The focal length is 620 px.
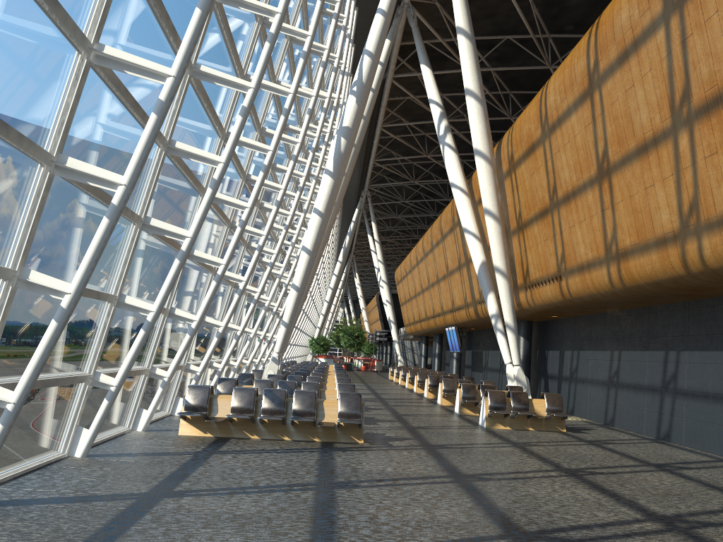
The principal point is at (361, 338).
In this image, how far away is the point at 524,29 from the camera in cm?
3005

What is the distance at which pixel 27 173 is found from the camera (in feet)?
18.3

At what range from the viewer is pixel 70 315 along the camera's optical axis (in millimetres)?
5806

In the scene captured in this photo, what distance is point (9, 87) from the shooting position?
496 cm

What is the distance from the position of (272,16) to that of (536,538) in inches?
297

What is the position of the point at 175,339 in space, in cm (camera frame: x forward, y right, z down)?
(1255, -375, 1)

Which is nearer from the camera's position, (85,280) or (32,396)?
(85,280)

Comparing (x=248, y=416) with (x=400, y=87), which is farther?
(x=400, y=87)

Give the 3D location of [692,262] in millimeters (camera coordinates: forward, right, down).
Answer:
(9872, 5257, -1212)

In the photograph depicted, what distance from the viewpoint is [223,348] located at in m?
18.5

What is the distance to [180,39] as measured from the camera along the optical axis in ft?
25.8

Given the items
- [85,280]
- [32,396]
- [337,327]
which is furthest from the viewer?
[337,327]

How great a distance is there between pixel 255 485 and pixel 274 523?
5.11 feet

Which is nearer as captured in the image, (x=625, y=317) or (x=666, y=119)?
(x=666, y=119)

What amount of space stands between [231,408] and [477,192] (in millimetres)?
13284

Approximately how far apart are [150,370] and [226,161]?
4.41 meters

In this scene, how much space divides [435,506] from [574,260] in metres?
9.34

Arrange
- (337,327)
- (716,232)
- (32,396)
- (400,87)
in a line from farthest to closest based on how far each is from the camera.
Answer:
(337,327) > (400,87) > (716,232) > (32,396)

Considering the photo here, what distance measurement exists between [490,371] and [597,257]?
16268 millimetres

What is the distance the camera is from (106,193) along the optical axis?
281 inches

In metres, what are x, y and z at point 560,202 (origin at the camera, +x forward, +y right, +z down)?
(14.43, 4.61, -3.15)

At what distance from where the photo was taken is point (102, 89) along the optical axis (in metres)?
6.46

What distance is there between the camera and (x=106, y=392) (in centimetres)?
945
